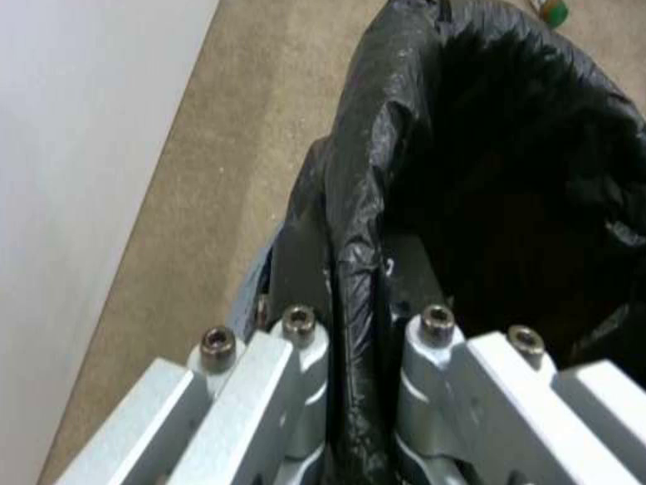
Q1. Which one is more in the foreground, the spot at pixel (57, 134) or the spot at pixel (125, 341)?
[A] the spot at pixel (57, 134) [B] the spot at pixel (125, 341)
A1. [A] the spot at pixel (57, 134)

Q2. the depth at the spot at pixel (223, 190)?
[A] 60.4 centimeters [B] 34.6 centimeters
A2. [A] 60.4 centimeters

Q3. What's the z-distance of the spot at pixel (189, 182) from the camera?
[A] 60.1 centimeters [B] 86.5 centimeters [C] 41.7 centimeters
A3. [A] 60.1 centimeters

